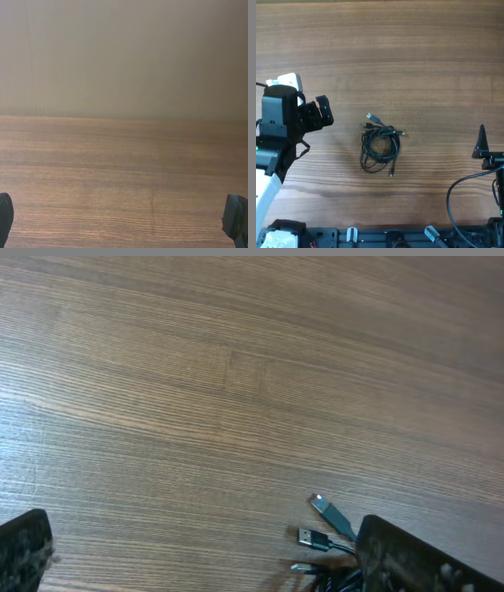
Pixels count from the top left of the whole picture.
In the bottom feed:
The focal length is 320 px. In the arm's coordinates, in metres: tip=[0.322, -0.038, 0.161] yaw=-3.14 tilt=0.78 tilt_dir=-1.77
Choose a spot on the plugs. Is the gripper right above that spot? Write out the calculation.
Plugs: pixel (337, 518)
Spot straight below the gripper: (163, 519)
Gap right in the picture ≈ 0.156 m
Gap up in the picture ≈ 0.002 m
Picture right, in the arm's axes = (cos(yaw), sin(yaw)) = (cos(-3.14), sin(-3.14)) = (-1.000, -0.002)
Picture up, in the arm's axes = (-sin(yaw), cos(yaw)) = (0.002, -1.000)
Move = gap right × picture right + gap up × picture up = 0.156 × (-1.000, -0.002) + 0.002 × (0.002, -1.000) = (-0.156, -0.002) m
Target = tip + move = (0.322, -0.038) + (-0.156, -0.002) = (0.166, -0.040) m
Length of the move = √((-0.156)² + (-0.002)²) = 0.156 m
Lined up (within 0.02 m)? 0.156 ≥ 0.02, so no
